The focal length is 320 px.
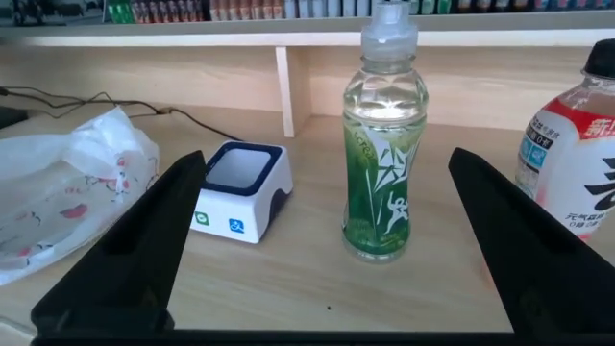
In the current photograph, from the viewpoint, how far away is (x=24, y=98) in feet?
2.753

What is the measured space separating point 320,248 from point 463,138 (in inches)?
11.78

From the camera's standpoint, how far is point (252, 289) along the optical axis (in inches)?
11.48

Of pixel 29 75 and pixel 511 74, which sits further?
pixel 29 75

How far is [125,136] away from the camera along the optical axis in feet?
1.520

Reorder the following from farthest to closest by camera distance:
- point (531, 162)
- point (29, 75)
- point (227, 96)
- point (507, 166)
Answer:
point (29, 75)
point (227, 96)
point (507, 166)
point (531, 162)

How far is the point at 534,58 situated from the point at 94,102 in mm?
909

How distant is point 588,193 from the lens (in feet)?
0.647

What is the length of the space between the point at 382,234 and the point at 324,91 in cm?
34.4

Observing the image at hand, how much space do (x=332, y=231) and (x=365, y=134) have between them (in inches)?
5.81

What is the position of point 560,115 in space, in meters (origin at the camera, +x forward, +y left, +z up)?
(0.199, -0.162, 0.038)

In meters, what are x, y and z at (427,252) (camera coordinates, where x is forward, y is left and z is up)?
(0.309, -0.118, -0.077)

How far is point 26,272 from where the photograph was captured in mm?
297

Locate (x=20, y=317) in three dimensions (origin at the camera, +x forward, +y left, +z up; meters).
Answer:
(0.287, 0.264, -0.132)

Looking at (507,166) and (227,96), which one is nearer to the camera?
(507,166)

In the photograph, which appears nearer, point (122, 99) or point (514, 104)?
point (514, 104)

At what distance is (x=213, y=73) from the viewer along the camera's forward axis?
2.088 feet

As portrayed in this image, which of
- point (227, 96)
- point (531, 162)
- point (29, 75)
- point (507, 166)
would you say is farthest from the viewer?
point (29, 75)

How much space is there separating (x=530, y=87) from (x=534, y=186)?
12.17 inches

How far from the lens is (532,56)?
0.427 metres

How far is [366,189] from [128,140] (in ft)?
1.239

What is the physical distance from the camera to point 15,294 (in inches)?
12.10

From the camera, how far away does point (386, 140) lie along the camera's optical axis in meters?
0.228
